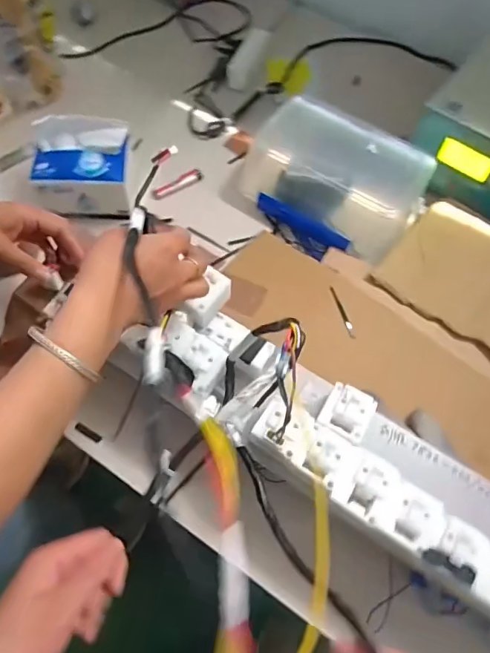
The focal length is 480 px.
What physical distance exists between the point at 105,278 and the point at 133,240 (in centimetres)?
4.3

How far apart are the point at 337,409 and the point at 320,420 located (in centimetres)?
1.9

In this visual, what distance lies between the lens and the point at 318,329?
0.61 meters

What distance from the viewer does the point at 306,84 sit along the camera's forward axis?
2.795ft

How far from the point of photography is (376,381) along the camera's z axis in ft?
1.94

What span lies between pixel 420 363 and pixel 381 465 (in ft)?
0.67

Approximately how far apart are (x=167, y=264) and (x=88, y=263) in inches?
2.48

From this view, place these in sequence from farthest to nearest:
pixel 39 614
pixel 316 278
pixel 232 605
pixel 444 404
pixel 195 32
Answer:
pixel 195 32
pixel 316 278
pixel 444 404
pixel 39 614
pixel 232 605

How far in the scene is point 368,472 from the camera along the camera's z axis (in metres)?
0.43

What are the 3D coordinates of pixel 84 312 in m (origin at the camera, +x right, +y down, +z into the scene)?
(-0.119, -0.010, 0.355)

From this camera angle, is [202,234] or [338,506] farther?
[202,234]

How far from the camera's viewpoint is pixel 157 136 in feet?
2.52

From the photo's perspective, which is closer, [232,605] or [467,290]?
[232,605]

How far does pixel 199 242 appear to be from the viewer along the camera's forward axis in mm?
683

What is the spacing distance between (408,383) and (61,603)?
44.3cm

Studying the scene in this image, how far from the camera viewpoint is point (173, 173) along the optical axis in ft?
2.37

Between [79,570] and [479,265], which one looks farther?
[479,265]

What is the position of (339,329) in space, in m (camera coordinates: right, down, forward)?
(0.121, 0.004, 0.612)

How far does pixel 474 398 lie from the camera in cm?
58.4

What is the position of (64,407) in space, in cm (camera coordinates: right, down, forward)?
(-12.9, 5.7, 34.1)

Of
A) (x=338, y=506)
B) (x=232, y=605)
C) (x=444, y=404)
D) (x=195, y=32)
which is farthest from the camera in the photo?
(x=195, y=32)

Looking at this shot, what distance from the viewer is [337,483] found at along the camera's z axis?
1.424 feet

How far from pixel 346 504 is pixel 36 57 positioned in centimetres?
77.3
